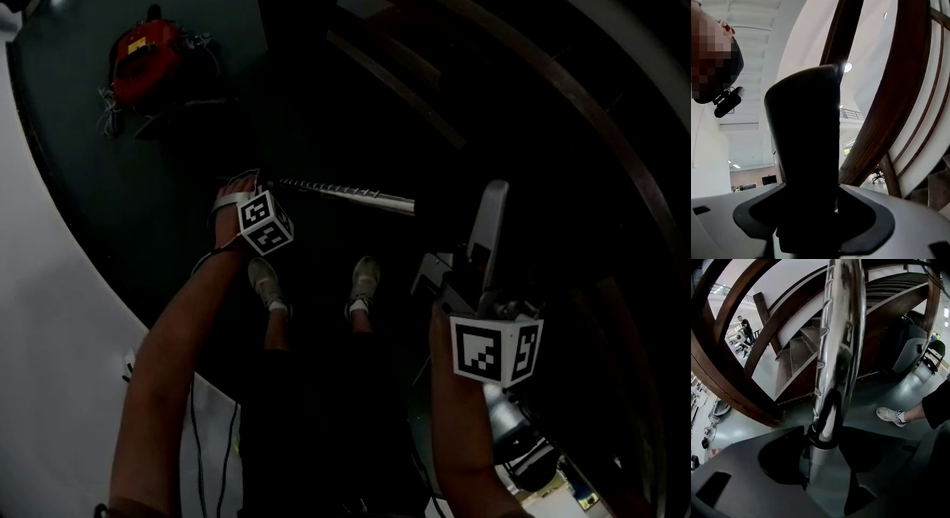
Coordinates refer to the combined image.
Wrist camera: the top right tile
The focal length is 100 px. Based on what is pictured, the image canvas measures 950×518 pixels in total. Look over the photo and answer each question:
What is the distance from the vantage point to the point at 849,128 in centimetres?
428.1

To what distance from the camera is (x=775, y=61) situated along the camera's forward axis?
1123 millimetres

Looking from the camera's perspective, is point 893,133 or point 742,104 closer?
point 893,133

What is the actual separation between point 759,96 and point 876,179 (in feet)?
13.340

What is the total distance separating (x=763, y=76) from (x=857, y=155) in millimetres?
1763

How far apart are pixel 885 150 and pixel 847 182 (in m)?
0.084

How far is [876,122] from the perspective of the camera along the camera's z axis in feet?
0.384

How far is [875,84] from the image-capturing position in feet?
4.712

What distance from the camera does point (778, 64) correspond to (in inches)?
45.27

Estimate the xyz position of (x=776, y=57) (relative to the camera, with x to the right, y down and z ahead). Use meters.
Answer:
(-0.583, -1.003, 1.075)

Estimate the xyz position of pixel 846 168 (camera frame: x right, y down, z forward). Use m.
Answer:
(0.047, 0.067, 0.154)

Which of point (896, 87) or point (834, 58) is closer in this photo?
point (896, 87)

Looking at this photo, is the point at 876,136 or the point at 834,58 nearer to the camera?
the point at 876,136

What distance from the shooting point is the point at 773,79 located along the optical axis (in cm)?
133.9

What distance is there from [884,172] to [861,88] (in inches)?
58.93

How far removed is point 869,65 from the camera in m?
1.496

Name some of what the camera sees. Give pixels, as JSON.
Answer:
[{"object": "flat nozzle", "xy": [802, 136]}]

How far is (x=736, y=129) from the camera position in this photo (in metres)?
2.041
